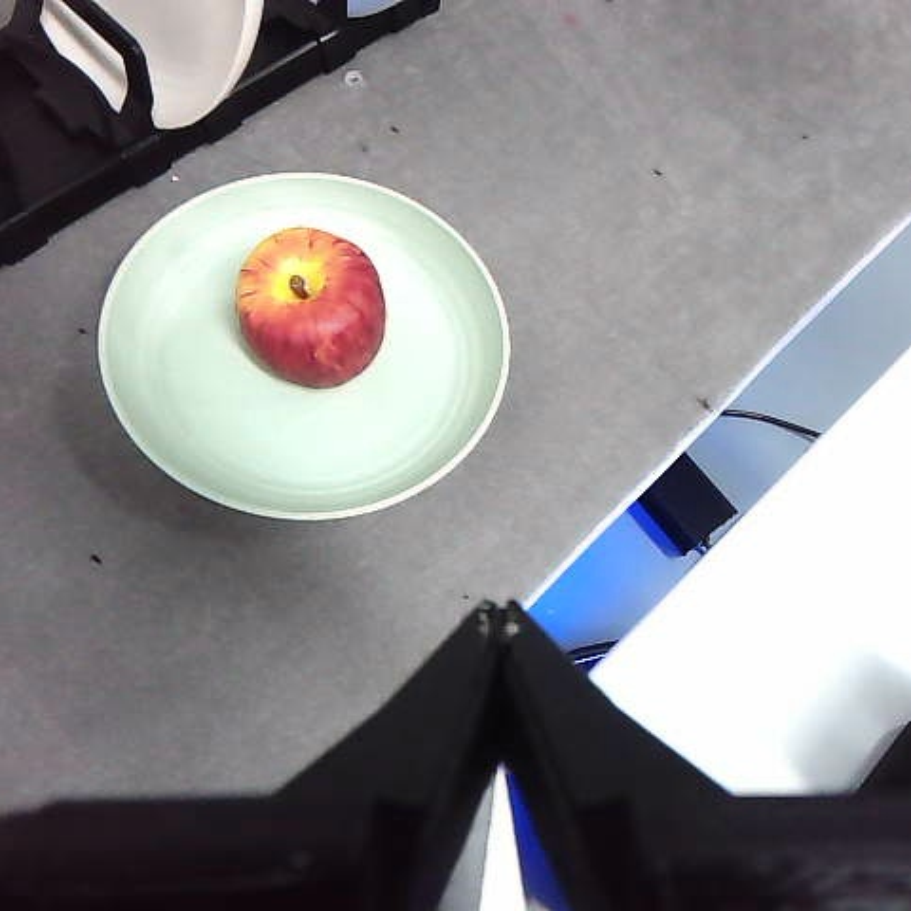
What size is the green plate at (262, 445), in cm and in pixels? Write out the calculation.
Physical span: about 19.8 cm
Edges: (99, 347), (507, 347)
Apparent span = 507 - 99 = 408 px
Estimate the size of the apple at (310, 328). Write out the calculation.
Physical span: about 7.6 cm
Edges: (310, 228), (310, 386)
Apparent span = 386 - 228 = 158 px
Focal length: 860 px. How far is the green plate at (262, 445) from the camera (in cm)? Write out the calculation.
Distance = focal length * physical span / apparent span = 860 * 19.8 / 408 = 41.7 cm
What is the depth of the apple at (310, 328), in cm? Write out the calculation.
Distance = focal length * physical span / apparent span = 860 * 7.6 / 158 = 41.4 cm
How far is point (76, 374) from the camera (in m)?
0.431
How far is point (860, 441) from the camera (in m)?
0.483
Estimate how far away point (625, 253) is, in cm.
51.0
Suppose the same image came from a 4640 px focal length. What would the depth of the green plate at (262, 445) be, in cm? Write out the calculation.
Distance = focal length * physical span / apparent span = 4640 * 19.8 / 408 = 225.2 cm
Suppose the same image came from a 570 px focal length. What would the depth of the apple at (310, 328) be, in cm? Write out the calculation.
Distance = focal length * physical span / apparent span = 570 * 7.6 / 158 = 27.4 cm
